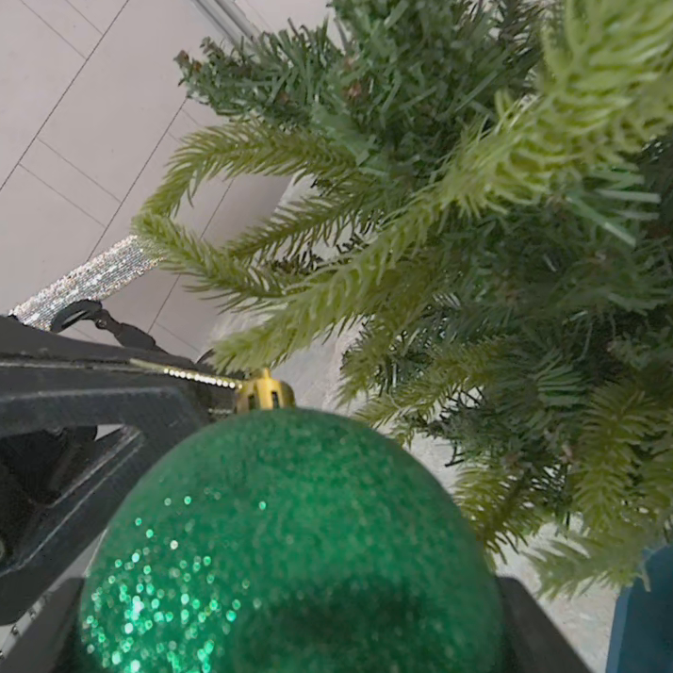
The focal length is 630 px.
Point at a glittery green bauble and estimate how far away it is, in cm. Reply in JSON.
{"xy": [287, 615], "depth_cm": 7.3}
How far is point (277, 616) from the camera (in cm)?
7.3
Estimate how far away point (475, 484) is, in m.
0.217
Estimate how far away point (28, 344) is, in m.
0.167
